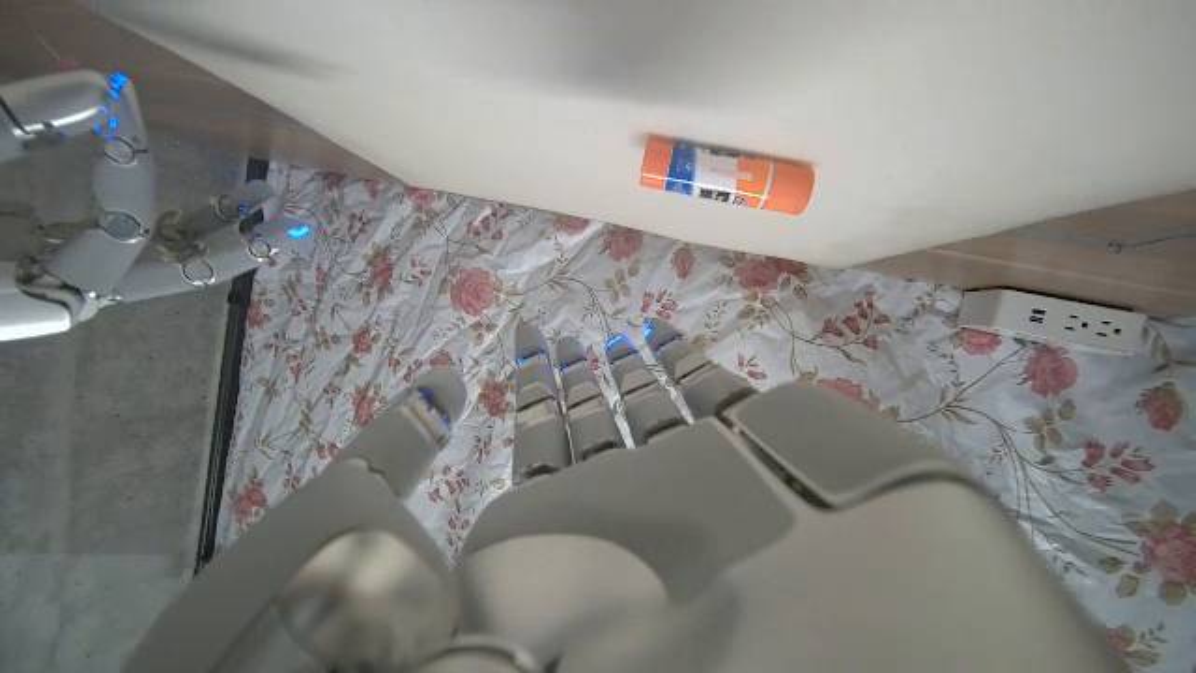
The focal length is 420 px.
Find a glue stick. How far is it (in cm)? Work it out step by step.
Pixel: (729, 172)
Endpoints: (641, 161), (812, 191)
Size in pixels = √((812 − 641)² + (191 − 161)²) = 174 px
Actual size ≈ 10.7 cm
Depth = focal length × actual size ÷ size in pixels = 420 × 10.7 ÷ 174 = 25.8 cm
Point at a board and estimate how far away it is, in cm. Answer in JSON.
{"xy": [466, 96], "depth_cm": 26.5}
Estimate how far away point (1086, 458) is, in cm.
50.9
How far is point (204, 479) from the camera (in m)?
0.933
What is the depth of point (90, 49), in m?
0.384
